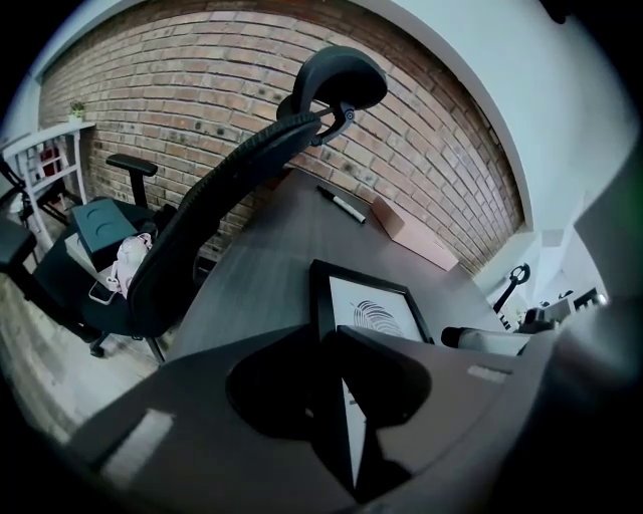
Note to self: check how much farther the point at 445,321 is from the camera than the point at 193,316.
136 mm farther.
At what distance from the camera does the point at 438,158 appear?
It's roughly 481 mm from the lens.
Camera distance of the point at 413,186?
Approximately 564 mm.
Estimate depth: the point at 338,143.
Estimated at 461 mm.
Which has the larger distance to the camera, the point at 445,265 or the point at 459,205?
It would be the point at 459,205.
